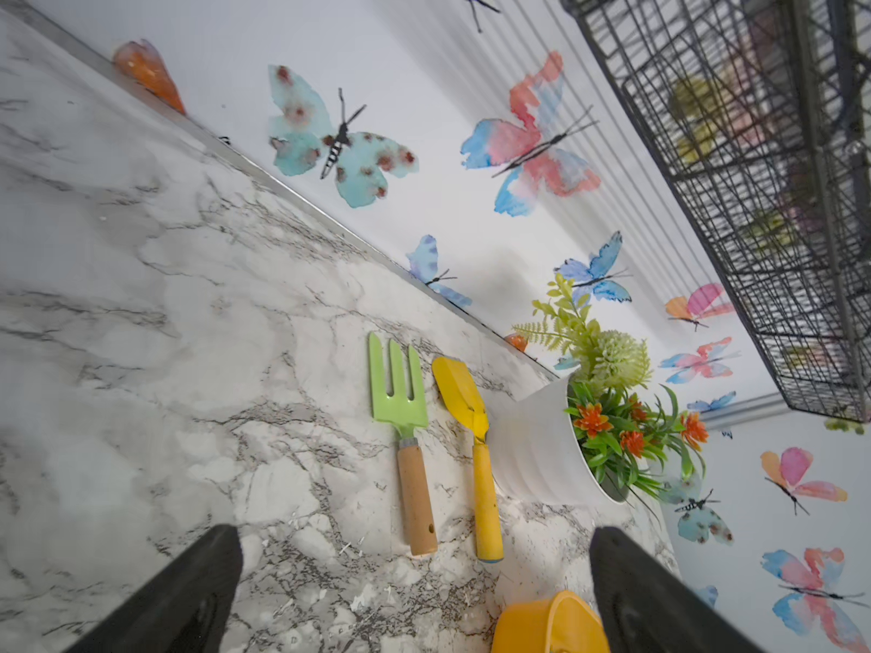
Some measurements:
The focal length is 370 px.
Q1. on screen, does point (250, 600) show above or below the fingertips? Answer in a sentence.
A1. In the frame, point (250, 600) is below the fingertips.

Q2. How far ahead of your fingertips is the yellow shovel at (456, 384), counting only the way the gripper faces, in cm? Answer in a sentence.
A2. Measured along the approach axis, the fingertips are short of the yellow shovel at (456, 384) by 27.9 centimetres.

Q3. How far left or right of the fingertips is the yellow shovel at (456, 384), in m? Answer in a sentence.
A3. The off-center distance of the yellow shovel at (456, 384) from the gripper centerline is 0.049 metres right.

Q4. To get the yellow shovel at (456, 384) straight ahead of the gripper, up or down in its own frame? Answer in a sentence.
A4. To aim directly at the yellow shovel at (456, 384), the end effector must shift, in its own frame, down.

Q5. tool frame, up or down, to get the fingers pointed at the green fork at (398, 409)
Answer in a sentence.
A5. To aim directly at the green fork at (398, 409), the end effector must shift, in its own frame, down.

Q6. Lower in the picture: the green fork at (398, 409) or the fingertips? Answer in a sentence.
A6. In the picture, the fingertips appear lower than the green fork at (398, 409).

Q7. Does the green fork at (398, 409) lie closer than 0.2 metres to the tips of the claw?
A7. no

